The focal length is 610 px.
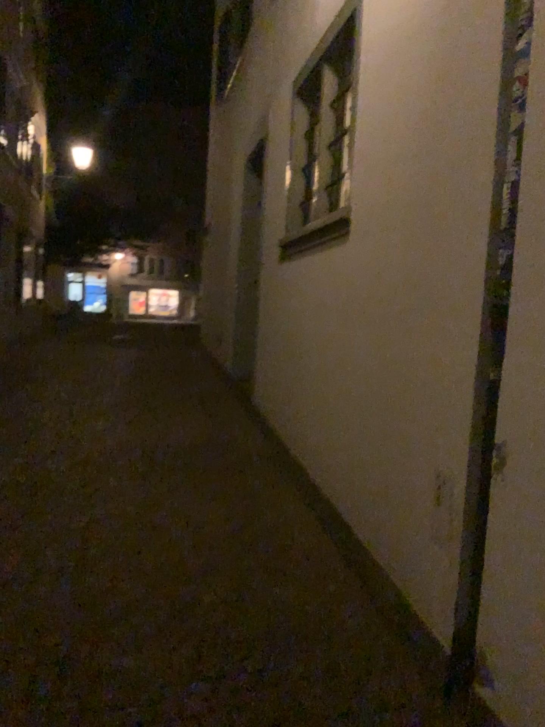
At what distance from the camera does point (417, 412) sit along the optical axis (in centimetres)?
248

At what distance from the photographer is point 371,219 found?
3088 mm

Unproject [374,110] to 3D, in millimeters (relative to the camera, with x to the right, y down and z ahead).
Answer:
(525, -1244, 3100)

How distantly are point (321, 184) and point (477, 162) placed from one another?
227 centimetres

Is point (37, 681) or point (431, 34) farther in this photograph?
point (431, 34)

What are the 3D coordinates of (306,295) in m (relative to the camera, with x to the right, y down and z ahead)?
(0.25, -0.43, 4.32)

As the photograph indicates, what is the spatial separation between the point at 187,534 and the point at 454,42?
2.83 m

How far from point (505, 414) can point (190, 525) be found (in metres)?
2.36

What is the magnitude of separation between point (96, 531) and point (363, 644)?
1752 millimetres

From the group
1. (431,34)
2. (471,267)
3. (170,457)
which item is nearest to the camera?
(471,267)

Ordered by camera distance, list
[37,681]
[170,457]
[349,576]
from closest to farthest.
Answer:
[37,681] → [349,576] → [170,457]

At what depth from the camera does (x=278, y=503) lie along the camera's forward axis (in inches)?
162

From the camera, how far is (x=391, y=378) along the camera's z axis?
2740mm

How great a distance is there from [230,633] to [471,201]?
2.00 m

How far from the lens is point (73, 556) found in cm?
328

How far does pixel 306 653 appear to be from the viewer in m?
2.51

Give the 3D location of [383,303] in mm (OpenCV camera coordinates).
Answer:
(529, -244, 2881)

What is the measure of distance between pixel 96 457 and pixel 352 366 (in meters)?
2.58

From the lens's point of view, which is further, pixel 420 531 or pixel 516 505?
pixel 420 531

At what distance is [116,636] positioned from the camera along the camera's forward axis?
2582 mm

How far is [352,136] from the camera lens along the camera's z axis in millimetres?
3402

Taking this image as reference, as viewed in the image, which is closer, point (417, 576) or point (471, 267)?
point (471, 267)

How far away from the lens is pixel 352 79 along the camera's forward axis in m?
3.46
